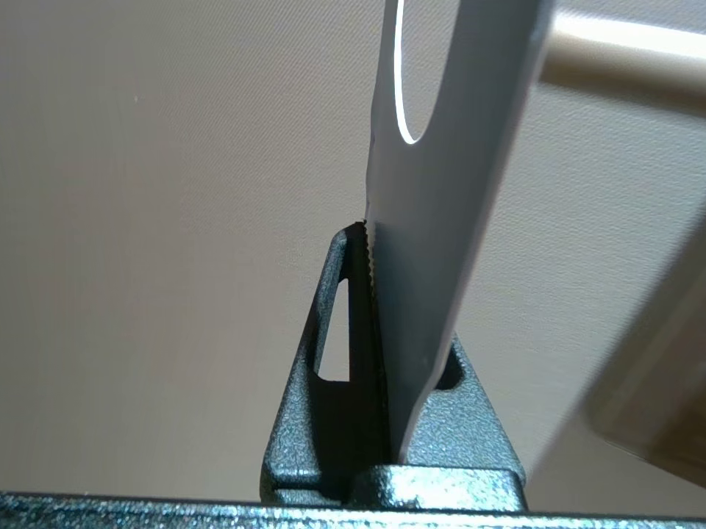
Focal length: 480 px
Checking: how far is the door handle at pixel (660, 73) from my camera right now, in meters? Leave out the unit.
0.161

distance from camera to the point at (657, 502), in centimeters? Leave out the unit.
23.7

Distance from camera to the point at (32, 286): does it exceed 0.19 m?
Yes.

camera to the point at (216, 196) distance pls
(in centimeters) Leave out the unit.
26.2

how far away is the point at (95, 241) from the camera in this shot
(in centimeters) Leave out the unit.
32.7

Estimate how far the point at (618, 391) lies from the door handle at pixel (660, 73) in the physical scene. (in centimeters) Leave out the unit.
13.2

